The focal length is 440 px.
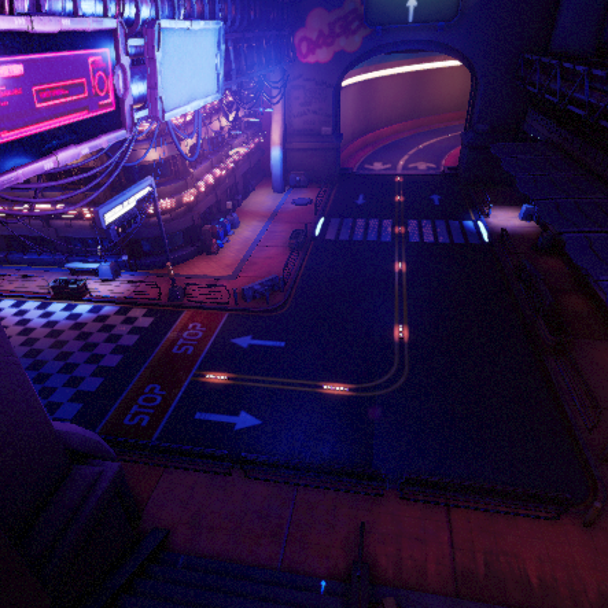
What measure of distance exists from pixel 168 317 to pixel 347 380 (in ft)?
37.8

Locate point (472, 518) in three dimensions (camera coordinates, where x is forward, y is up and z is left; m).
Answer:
(13.72, -6.89, -5.38)

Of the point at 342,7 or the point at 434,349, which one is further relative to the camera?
the point at 342,7

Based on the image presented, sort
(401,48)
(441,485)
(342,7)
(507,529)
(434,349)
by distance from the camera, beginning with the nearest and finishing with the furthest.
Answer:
1. (507,529)
2. (441,485)
3. (434,349)
4. (342,7)
5. (401,48)

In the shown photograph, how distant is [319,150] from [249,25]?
58.3 ft

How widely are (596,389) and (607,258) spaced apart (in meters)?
5.83

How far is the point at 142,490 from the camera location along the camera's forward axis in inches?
584

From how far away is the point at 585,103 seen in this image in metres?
25.3

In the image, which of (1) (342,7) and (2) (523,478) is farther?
(1) (342,7)

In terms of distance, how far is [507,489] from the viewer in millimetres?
13223

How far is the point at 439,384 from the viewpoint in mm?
19561

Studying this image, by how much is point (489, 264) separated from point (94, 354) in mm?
24826

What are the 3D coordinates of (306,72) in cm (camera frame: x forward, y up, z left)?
(4246, 2113, -15)

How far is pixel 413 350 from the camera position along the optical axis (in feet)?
71.6

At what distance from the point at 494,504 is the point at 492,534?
36.6 inches

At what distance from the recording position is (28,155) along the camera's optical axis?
34.1 feet

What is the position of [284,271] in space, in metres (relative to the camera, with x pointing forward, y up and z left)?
(29.50, 2.05, 1.33)

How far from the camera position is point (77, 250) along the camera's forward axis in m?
31.2

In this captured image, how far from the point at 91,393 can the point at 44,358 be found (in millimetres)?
4508

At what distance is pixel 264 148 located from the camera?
48541mm

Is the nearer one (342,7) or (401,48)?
(342,7)

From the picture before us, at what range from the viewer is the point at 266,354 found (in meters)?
21.9

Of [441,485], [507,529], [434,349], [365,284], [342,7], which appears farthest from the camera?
[342,7]
